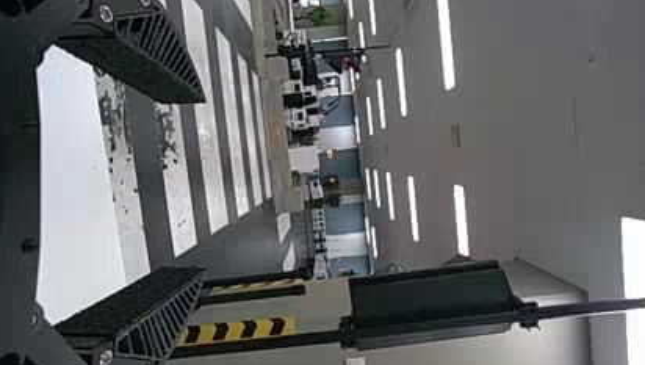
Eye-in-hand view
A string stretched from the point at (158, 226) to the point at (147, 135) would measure 2 feet.
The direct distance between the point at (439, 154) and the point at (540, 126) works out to 8 feet.
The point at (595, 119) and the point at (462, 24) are 7 feet apart.
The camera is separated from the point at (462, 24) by 12 feet.
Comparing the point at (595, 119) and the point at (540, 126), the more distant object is the point at (540, 126).
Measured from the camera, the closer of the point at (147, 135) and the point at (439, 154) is the point at (147, 135).
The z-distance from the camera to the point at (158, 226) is 7 feet.
